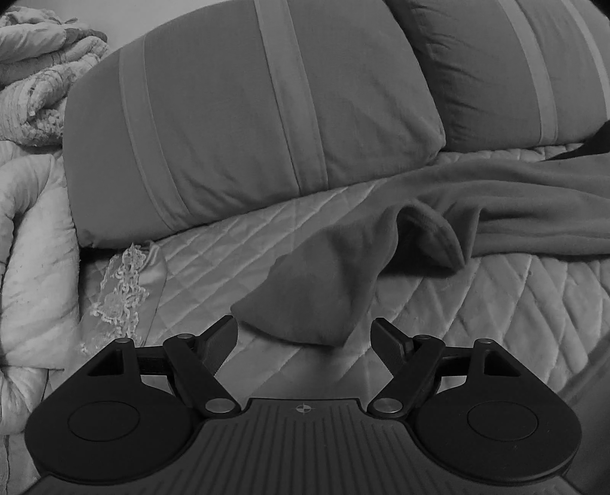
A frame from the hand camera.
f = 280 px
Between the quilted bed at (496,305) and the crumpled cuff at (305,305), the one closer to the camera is the quilted bed.
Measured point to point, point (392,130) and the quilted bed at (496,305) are 258 mm apart.
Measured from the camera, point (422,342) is 90 mm away.
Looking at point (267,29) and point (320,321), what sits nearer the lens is point (320,321).
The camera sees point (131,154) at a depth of 328 mm.
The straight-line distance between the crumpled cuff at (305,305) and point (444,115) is 322 mm.
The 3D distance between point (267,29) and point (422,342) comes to 377 mm.
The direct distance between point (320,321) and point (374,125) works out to 254 mm.
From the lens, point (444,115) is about 324 mm away.
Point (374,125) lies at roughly 320 mm from the camera.
